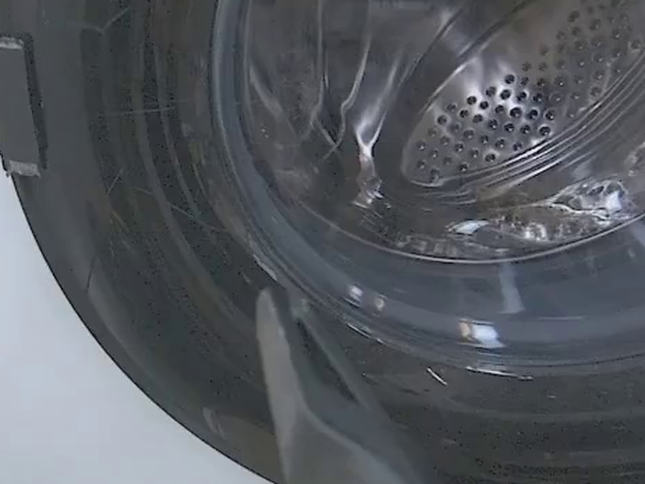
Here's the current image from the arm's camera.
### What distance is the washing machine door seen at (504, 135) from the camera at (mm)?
Approx. 385mm.

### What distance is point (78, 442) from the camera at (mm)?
Approx. 420mm.

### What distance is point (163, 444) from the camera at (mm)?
Approx. 419mm.

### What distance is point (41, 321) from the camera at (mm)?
Approx. 373mm.

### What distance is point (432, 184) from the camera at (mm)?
Approx. 393mm.

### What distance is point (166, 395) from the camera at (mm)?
Approx. 358mm.

